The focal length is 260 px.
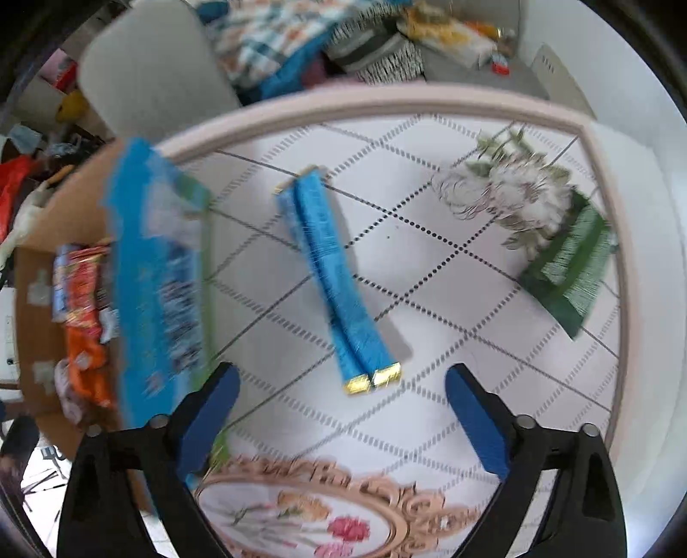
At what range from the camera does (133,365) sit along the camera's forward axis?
0.356 ft

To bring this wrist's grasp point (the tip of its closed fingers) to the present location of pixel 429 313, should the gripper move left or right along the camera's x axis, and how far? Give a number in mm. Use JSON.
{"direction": "right", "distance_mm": 68}

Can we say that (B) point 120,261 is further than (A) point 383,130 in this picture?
No

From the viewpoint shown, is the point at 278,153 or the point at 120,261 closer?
the point at 120,261

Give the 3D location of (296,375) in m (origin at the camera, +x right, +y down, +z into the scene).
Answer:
(-0.036, 0.068, 0.206)

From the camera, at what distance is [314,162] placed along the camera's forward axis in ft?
0.69

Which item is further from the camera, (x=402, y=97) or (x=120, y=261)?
(x=402, y=97)

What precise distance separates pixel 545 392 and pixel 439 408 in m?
0.11

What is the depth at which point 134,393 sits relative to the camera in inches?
4.11

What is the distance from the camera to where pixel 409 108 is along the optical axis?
20.5cm

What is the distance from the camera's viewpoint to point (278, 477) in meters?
0.20

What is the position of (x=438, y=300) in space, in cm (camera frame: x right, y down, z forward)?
(7.6, 0.7, 19.6)

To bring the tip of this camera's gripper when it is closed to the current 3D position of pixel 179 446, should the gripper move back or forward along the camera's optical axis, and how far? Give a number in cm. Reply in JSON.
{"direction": "back", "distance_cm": 7.1}

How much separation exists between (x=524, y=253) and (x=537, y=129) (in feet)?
0.51

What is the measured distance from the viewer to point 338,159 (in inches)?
8.24

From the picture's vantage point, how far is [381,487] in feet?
0.64

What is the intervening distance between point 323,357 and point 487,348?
0.443ft

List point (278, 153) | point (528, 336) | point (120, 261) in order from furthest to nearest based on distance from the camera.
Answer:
point (278, 153) > point (528, 336) > point (120, 261)

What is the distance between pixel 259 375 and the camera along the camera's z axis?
0.21 m

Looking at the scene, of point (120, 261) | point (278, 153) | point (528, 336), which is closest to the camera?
point (120, 261)

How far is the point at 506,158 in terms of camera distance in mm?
193

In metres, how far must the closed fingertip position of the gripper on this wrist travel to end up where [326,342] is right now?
0.08

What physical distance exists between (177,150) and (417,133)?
0.839ft

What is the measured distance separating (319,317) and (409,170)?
0.473ft

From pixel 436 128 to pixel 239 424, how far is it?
0.33 meters

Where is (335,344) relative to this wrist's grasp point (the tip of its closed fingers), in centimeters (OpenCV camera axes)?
(-0.4, 0.1, 5.6)

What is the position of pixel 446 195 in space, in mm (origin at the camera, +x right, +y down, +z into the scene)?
(89, -80, 198)
